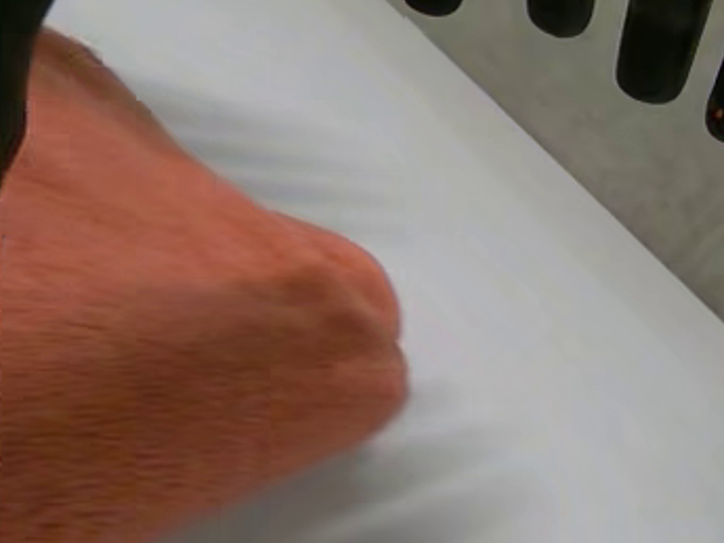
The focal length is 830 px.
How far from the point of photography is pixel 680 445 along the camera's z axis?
417 mm

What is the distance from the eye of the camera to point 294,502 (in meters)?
0.239

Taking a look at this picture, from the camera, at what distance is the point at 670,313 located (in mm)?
600

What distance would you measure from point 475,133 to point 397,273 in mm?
313

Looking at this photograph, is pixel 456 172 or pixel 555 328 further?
pixel 456 172

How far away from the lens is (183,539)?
20.7 cm

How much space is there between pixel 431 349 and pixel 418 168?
197 mm

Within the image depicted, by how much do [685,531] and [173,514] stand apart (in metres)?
0.244

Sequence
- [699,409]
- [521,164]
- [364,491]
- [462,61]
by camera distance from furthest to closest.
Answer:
[462,61] → [521,164] → [699,409] → [364,491]

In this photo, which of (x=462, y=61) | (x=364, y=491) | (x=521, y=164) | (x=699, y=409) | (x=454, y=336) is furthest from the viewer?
(x=462, y=61)

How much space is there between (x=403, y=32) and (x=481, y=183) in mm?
301

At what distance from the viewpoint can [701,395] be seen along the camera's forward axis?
0.496 metres

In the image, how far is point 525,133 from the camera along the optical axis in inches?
31.07

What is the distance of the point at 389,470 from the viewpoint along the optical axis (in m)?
0.273

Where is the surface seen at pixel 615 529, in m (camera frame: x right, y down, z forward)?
(0.101, 0.103, 0.319)

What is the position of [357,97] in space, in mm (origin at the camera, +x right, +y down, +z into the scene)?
(-2, -116, 563)

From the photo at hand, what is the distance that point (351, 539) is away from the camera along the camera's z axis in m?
0.239

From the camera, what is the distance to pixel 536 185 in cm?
65.7

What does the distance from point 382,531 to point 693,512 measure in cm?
19.1

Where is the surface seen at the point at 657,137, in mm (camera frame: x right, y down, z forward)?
(257, -116, 715)

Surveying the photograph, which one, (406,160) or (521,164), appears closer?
(406,160)

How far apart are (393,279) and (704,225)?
0.416m

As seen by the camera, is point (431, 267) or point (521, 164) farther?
point (521, 164)
